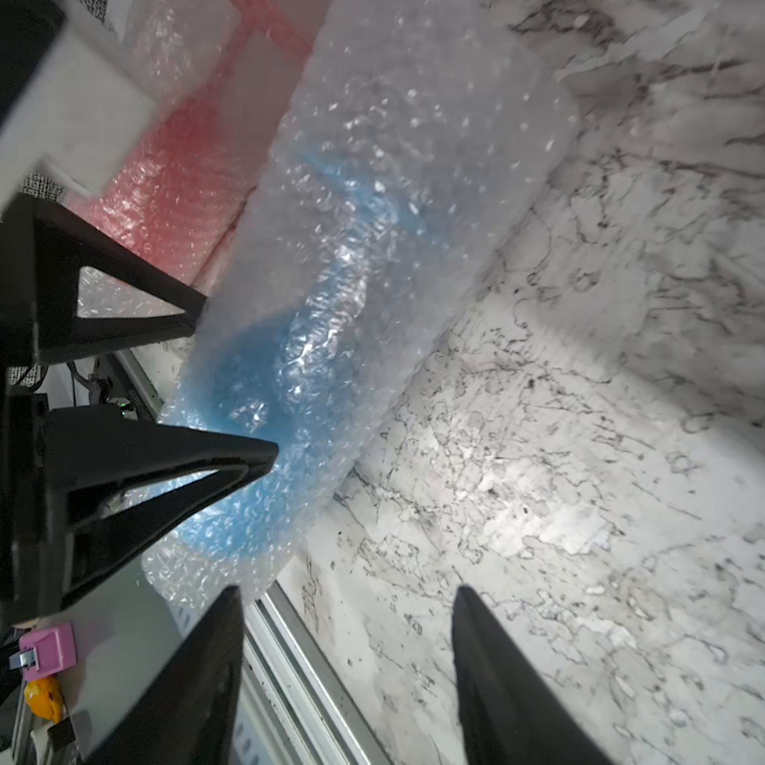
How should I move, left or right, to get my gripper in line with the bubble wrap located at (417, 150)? right
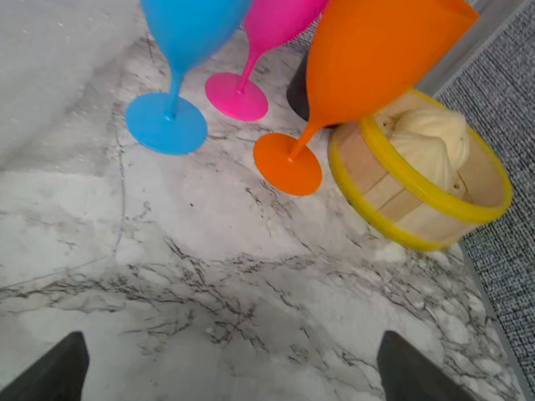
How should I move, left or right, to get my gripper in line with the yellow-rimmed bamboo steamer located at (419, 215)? right
